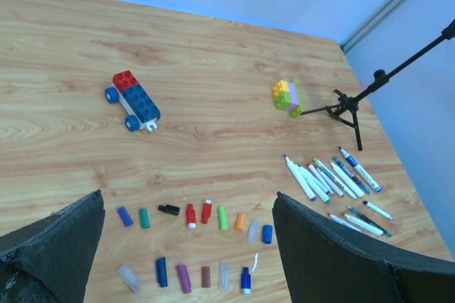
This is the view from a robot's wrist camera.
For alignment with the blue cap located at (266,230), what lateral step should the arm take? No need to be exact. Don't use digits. thirteen centimetres to the right
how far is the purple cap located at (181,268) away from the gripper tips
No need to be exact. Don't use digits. thirty-two centimetres
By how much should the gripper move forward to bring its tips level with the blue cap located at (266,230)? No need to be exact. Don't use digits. fifteen centimetres
